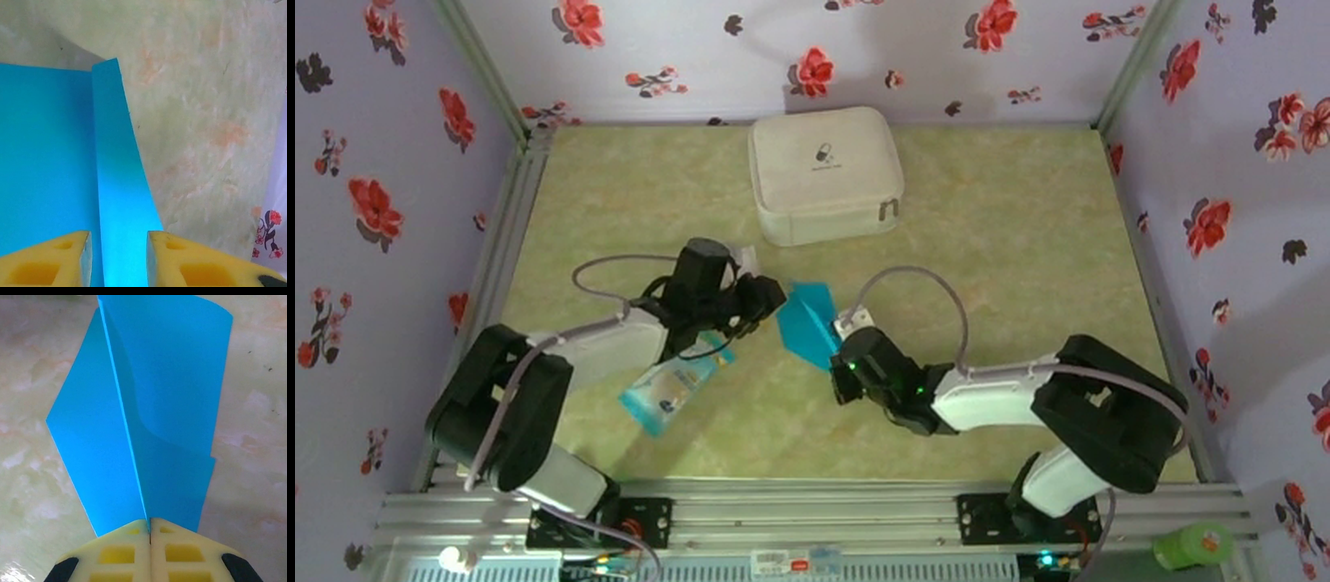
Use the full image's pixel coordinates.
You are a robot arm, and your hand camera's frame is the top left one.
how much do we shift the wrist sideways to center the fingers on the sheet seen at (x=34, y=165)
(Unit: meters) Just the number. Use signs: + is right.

-0.046

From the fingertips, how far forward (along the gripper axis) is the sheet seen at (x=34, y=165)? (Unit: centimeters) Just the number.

5.9

